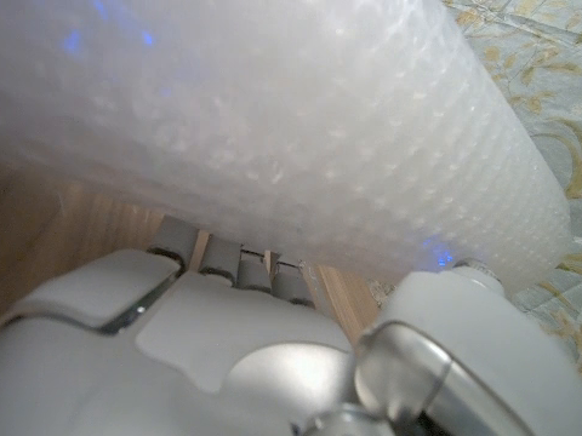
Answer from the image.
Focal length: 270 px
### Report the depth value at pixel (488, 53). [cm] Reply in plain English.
As far as I can tell, pixel (488, 53) is 54.7 cm from the camera.

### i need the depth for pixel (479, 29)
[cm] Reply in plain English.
From where the picture was taken, pixel (479, 29) is about 57.6 cm away.

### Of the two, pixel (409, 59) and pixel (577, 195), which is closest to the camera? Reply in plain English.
Of pixel (577, 195) and pixel (409, 59), the one nearer the lens is pixel (409, 59).

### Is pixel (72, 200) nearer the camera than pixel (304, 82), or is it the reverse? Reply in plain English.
In this photo, of pixel (72, 200) and pixel (304, 82), the one closer to the camera is pixel (304, 82).

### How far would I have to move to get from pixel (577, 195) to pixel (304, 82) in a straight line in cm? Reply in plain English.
The vector from pixel (577, 195) to pixel (304, 82) has a length of 53.9 cm.

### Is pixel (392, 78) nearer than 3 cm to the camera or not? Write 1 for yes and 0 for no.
0

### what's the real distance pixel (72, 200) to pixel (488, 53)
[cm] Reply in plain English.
Pixel (488, 53) lies at a distance from pixel (72, 200) of about 70.5 cm.

